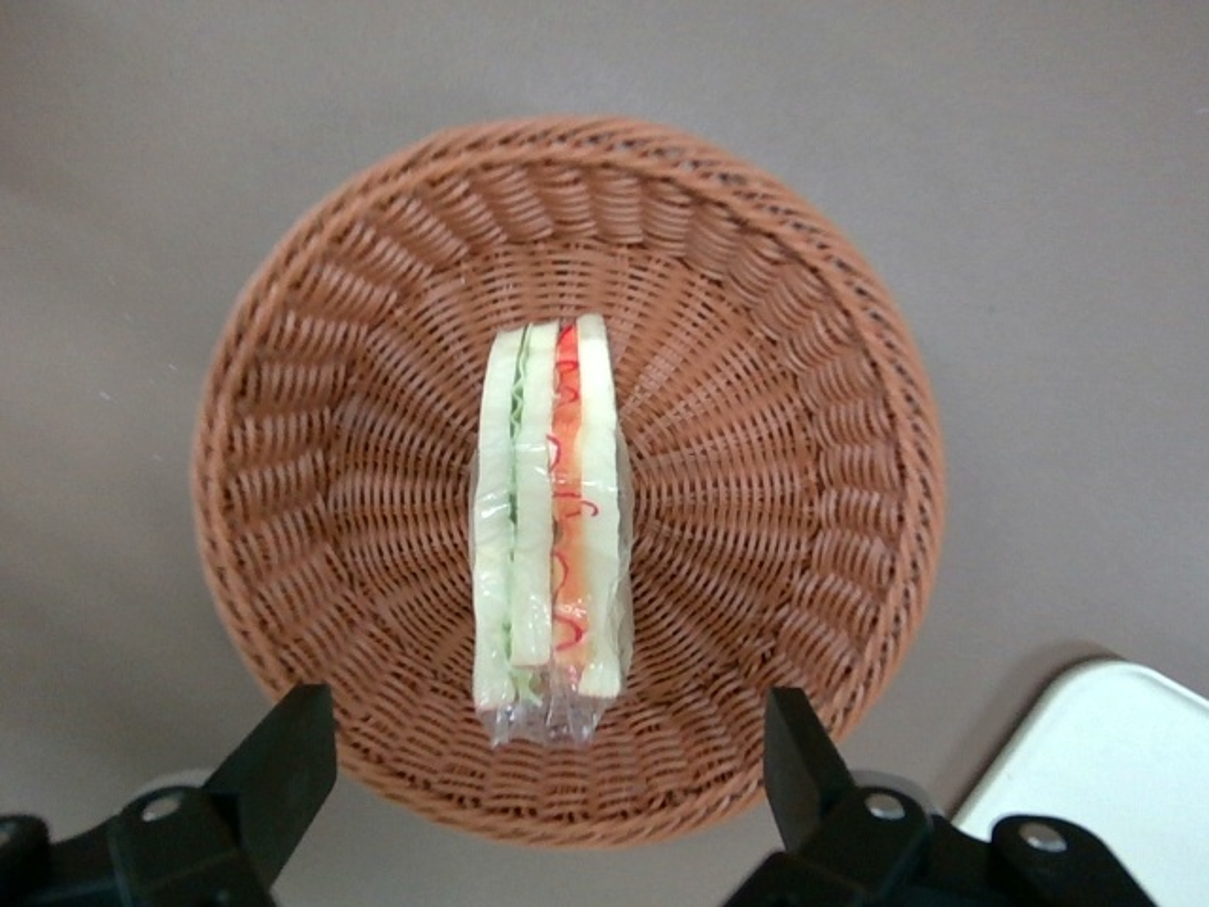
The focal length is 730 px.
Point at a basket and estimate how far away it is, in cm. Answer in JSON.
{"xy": [378, 378], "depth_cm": 32.0}
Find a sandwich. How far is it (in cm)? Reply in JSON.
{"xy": [548, 539], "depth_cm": 23.9}
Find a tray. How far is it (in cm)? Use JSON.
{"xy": [1115, 756], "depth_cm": 35.2}
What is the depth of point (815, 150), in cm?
30.9
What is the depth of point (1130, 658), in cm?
34.5
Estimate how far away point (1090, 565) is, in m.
0.338
